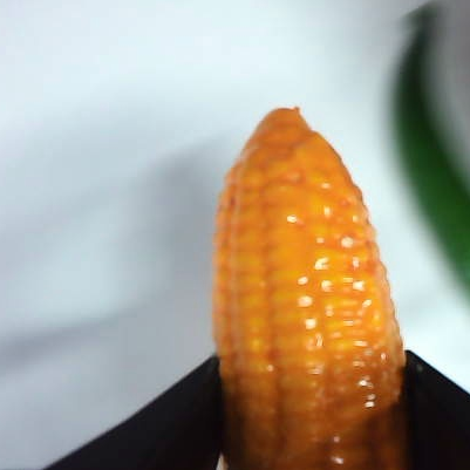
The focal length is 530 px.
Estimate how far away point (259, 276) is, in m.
0.109
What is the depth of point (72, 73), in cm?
21.0
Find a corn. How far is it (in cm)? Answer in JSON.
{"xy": [306, 367], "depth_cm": 10.4}
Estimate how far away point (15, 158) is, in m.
0.204
